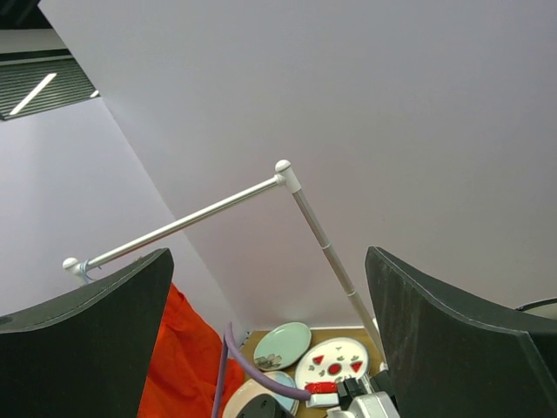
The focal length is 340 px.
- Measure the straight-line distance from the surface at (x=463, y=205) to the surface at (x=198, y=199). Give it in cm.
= 72.5
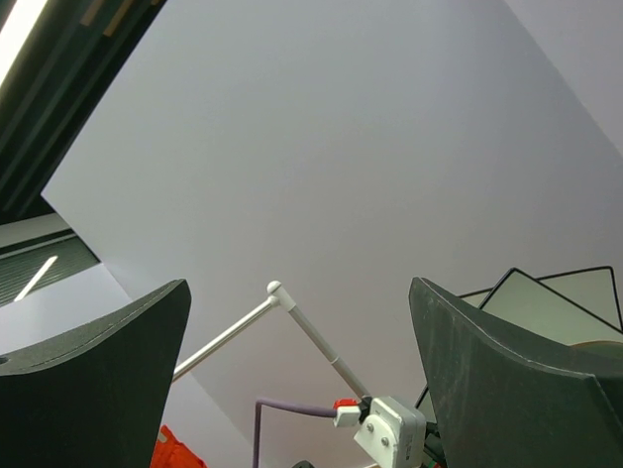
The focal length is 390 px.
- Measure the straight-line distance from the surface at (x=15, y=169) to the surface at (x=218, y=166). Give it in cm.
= 258.4
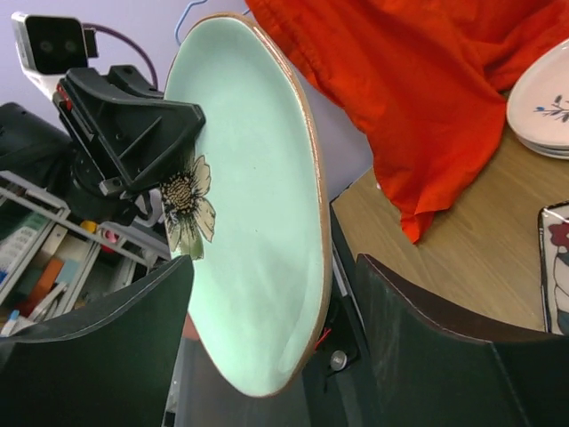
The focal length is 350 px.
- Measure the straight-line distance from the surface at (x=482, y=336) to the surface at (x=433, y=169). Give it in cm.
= 52.0
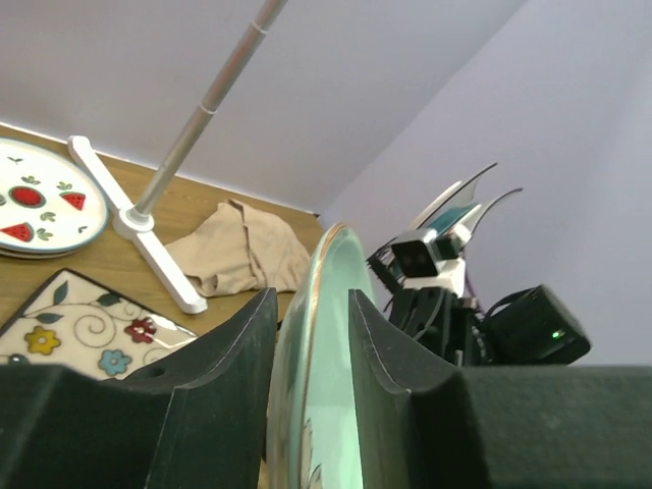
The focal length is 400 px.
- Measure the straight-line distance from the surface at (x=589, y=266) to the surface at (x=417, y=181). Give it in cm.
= 42.5
